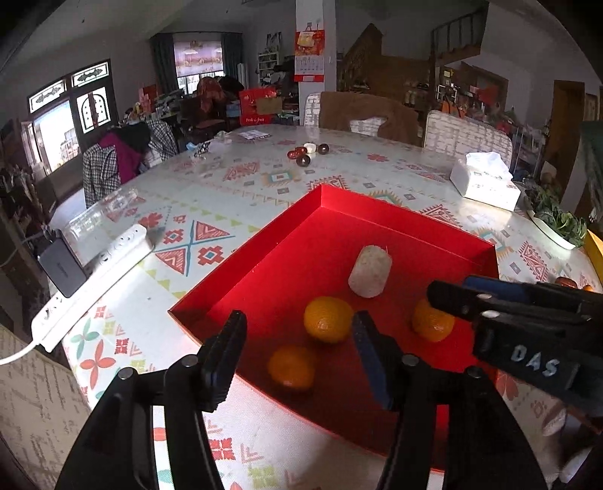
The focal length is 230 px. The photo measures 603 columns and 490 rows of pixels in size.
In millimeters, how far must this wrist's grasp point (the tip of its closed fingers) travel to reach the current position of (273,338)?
54

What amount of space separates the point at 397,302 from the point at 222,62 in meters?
6.843

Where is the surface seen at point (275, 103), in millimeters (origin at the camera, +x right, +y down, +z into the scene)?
(-291, -1729, 2255)

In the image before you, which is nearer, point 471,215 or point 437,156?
point 471,215

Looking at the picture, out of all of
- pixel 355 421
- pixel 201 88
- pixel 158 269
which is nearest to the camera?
pixel 355 421

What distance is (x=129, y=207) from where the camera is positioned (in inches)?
14.00

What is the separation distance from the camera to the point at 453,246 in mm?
228

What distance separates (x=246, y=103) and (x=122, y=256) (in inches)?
107.29

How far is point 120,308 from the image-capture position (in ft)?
0.616

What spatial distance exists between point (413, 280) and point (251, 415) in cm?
18.5

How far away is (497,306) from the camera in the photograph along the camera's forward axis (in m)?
0.075

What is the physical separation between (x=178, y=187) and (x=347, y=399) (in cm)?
44.0

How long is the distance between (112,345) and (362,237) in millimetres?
292

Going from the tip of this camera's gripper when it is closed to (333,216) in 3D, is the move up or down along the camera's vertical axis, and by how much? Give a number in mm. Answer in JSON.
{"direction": "up", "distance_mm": 82}

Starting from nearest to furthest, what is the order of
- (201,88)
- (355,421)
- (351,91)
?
(355,421)
(201,88)
(351,91)

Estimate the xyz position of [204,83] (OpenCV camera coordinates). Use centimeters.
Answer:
(-139.4, -246.4, 245.9)

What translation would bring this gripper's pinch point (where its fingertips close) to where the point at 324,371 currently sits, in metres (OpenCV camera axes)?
(0.017, 0.048, 0.018)

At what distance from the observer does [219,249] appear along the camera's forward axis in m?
0.253

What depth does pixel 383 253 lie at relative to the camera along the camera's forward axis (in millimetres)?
187

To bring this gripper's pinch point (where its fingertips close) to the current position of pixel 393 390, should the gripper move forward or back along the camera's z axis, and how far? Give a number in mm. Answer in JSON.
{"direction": "back", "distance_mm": 70}

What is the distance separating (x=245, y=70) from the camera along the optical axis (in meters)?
4.868

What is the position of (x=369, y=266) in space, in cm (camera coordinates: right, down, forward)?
(5.5, 1.0, 17.8)

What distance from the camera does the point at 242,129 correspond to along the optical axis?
2.447 ft

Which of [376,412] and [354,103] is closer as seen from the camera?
[376,412]

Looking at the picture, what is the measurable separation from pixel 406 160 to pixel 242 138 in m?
0.480

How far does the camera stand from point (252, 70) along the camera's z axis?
4850 mm

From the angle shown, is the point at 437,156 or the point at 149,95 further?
the point at 149,95
